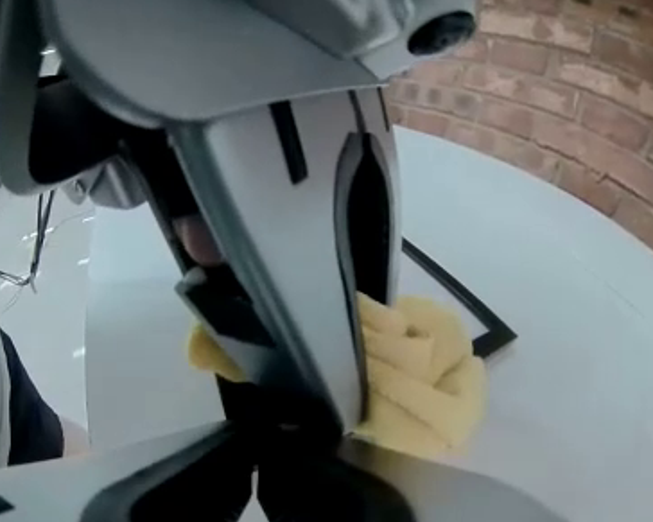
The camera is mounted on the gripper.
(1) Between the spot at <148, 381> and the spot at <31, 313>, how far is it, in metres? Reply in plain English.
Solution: From the spot at <31, 313> to the spot at <148, 381> it is 1.658 meters.
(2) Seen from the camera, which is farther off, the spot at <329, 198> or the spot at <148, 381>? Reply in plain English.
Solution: Checking the spot at <329, 198> against the spot at <148, 381>, the farther from the camera turns out to be the spot at <148, 381>.
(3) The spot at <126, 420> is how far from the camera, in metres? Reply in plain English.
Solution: The spot at <126, 420> sits 0.095 meters from the camera.
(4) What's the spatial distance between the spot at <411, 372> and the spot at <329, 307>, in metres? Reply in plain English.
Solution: The estimated distance from the spot at <329, 307> to the spot at <411, 372> is 0.042 meters.
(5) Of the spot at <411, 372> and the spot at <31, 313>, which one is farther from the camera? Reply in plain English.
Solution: Measured from the camera, the farther of the spot at <31, 313> and the spot at <411, 372> is the spot at <31, 313>.
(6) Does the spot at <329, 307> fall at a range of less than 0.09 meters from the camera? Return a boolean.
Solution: True
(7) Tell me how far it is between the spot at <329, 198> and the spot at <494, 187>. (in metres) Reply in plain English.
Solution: The spot at <329, 198> and the spot at <494, 187> are 0.518 meters apart.
